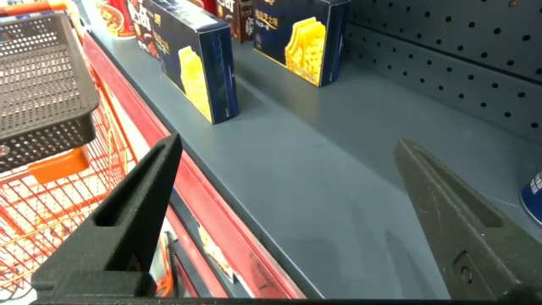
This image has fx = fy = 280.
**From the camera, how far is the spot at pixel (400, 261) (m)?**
0.196 m

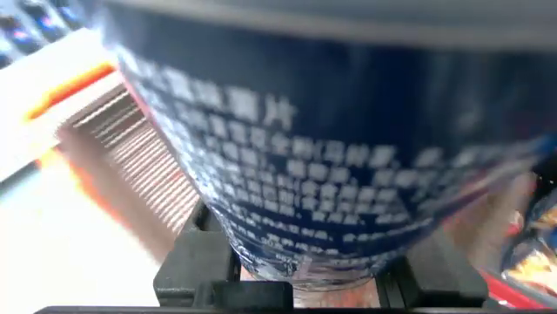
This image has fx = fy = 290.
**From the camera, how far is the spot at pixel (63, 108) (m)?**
0.472 m

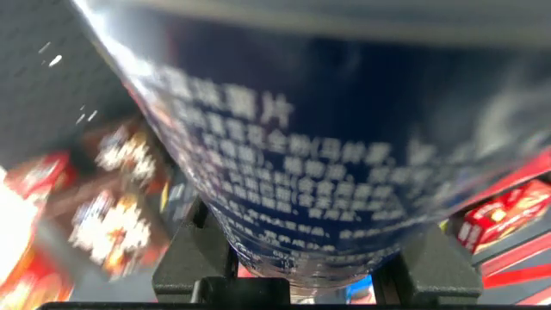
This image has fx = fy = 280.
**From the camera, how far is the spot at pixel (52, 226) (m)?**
0.298 m

